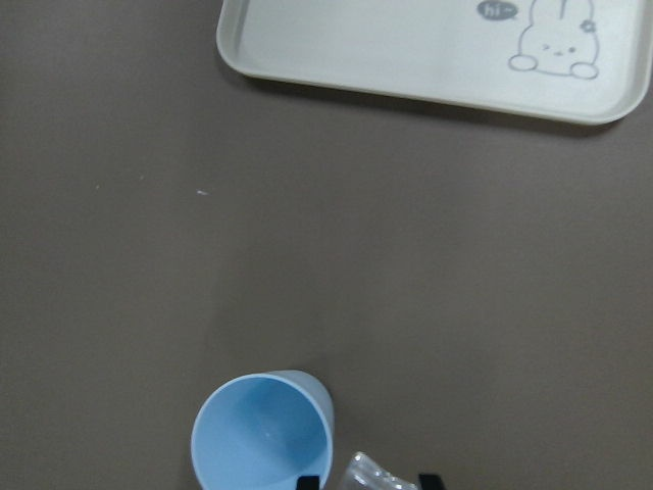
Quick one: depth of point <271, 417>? approx. 0.325 metres
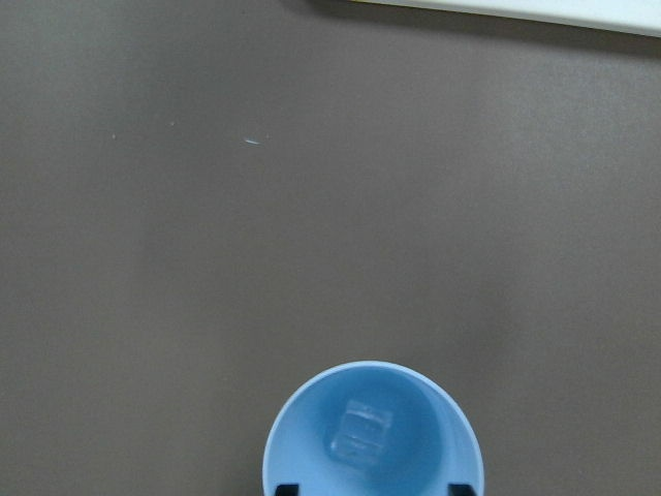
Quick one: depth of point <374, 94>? approx. 0.279 metres
